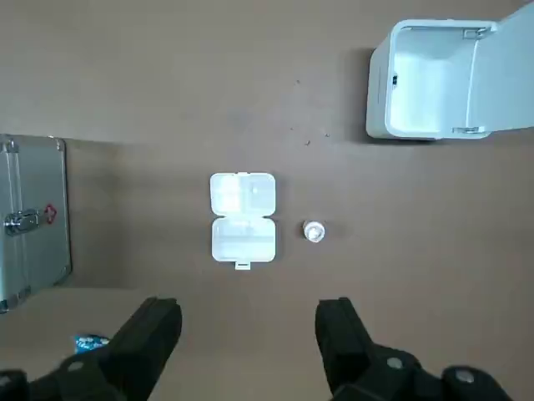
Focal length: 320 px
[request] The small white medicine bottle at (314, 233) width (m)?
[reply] About 0.036 metres across.
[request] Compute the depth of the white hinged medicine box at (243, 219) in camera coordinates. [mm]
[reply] The white hinged medicine box at (243, 219) sits about 562 millimetres away.
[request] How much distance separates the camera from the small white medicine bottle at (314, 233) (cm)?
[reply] I'd estimate 53.0 centimetres.
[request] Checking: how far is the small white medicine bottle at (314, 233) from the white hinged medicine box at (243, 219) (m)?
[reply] I'd say 0.126 metres.
